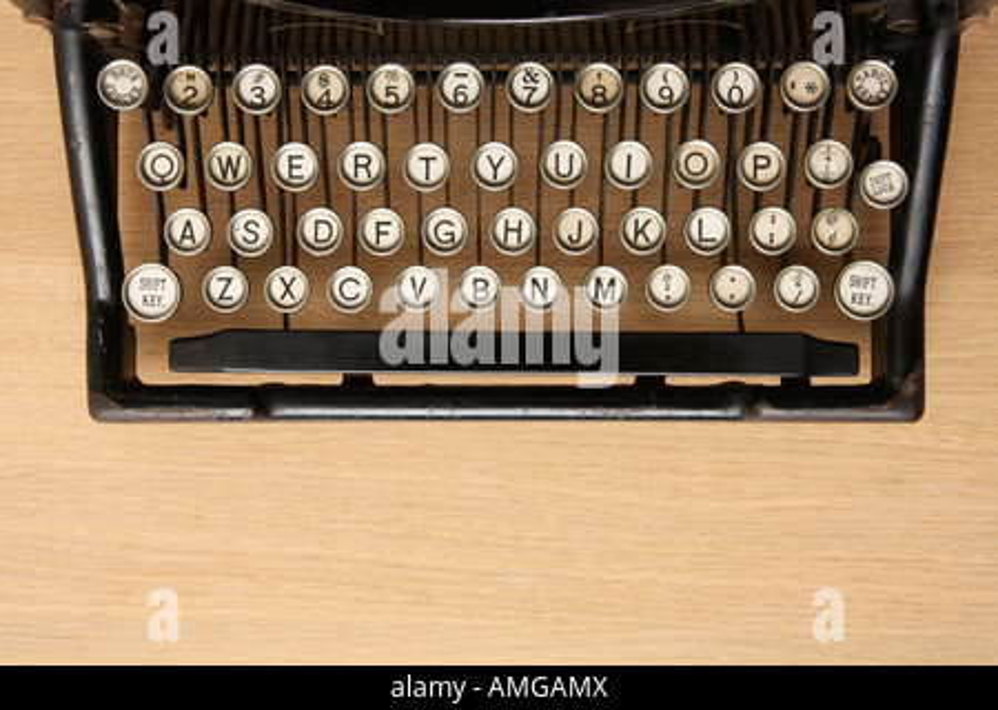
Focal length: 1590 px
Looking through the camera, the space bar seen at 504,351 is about 461 millimeters away.
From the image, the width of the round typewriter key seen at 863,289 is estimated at 17 millimeters.
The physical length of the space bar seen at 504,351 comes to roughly 197 millimeters.
